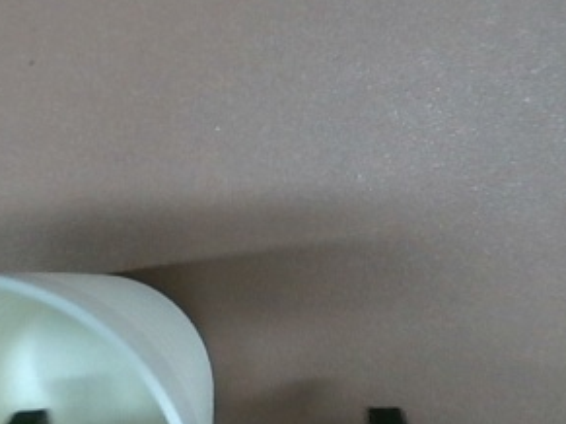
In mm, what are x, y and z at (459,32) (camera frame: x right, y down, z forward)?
(45, -46, 190)

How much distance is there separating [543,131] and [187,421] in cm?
11.6

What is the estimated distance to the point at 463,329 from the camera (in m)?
0.19

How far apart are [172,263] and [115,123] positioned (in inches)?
1.55

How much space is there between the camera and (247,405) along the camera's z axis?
196 mm

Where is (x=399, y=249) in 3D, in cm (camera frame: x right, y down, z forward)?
(2.9, 0.9, 19.3)

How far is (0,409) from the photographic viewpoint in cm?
18.9

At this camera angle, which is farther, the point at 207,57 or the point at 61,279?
the point at 207,57

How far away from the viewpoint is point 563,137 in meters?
0.19

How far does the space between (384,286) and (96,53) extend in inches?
3.78

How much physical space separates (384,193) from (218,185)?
42 mm

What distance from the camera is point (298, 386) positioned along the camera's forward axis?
195 millimetres

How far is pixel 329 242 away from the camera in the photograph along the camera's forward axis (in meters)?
0.19

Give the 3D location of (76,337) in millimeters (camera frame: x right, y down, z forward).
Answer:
(-53, 32, 195)

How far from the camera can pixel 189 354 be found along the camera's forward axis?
170 mm

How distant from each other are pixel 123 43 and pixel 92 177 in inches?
1.42

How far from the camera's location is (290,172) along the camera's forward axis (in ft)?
0.63

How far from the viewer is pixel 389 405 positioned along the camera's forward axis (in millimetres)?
194

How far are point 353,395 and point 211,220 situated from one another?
5.7 centimetres
